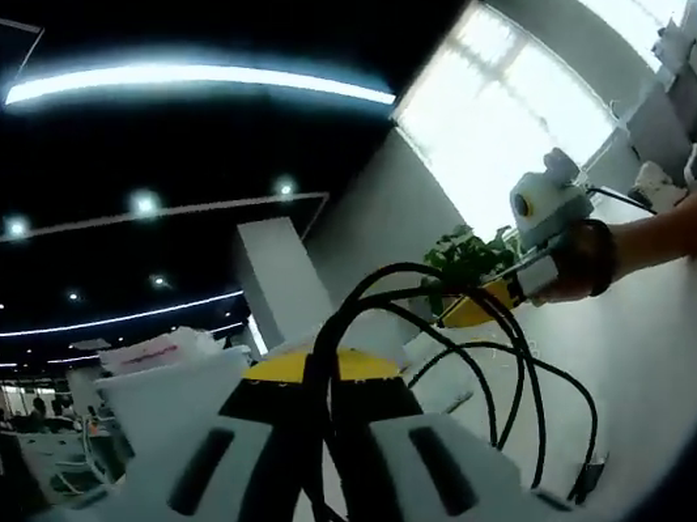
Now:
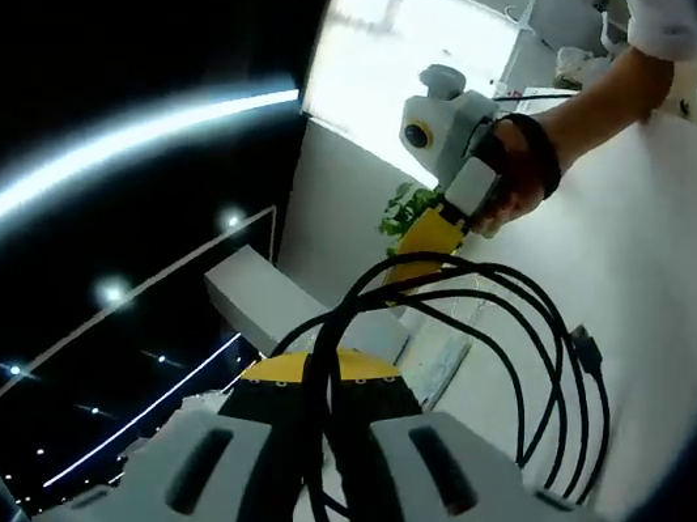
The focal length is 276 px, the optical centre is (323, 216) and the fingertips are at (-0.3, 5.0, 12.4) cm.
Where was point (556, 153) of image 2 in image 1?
[614, 264]
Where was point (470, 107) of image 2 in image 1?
[576, 204]
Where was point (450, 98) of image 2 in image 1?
[562, 187]
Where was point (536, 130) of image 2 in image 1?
[607, 239]
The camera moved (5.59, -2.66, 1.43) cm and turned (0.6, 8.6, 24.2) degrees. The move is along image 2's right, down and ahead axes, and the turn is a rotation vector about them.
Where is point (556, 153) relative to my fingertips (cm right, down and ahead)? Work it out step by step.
Same point in image 1: (614, 264)
Lens distortion: too large to triangulate
Depth: about 15.8 cm
Right of the camera: about 18.7 cm
Down from the camera: about -5.0 cm
From the fingertips = (right, down, depth) - fingertips = (18.7, -5.0, 15.8) - (-0.3, 5.0, 12.4) = (19.0, -10.0, 3.4) cm
Would the fingertips close on that exact spot? no
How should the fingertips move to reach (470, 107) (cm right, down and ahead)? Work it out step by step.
Same point in image 1: (576, 204)
Lens distortion: too large to triangulate
Depth: about 17.3 cm
Right of the camera: about 10.9 cm
Down from the camera: about -8.1 cm
From the fingertips = (right, down, depth) - fingertips = (10.9, -8.1, 17.3) - (-0.3, 5.0, 12.4) = (11.2, -13.1, 4.9) cm
Would the fingertips close on that exact spot? no
